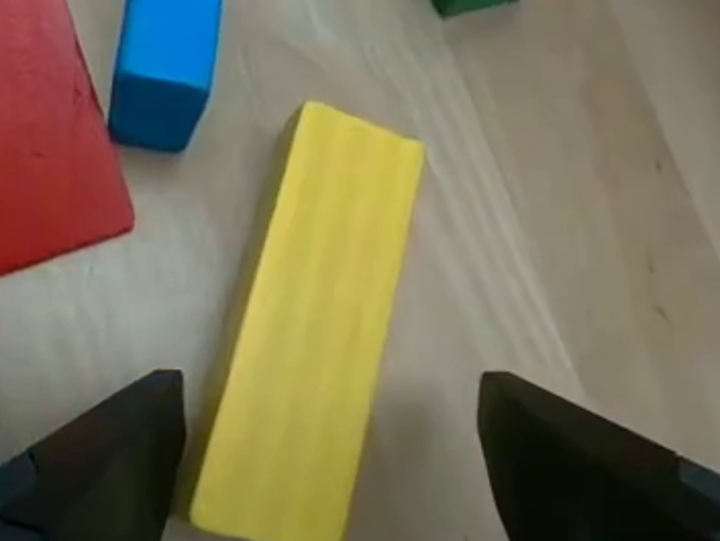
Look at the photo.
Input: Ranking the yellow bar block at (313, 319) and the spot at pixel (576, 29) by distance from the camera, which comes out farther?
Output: spot at pixel (576, 29)
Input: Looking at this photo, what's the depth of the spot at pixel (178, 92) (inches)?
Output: 3.4
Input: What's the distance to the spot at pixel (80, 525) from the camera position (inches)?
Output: 2.4
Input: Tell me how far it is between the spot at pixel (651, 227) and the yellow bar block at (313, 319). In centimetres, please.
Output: 8.4
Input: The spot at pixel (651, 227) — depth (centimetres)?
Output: 14.5
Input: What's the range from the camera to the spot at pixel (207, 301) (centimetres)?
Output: 10.3
